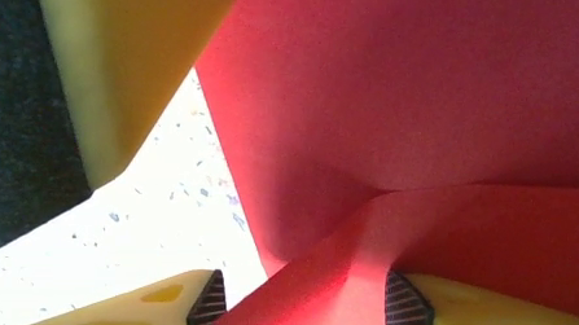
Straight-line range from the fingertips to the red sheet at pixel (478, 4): 6cm.
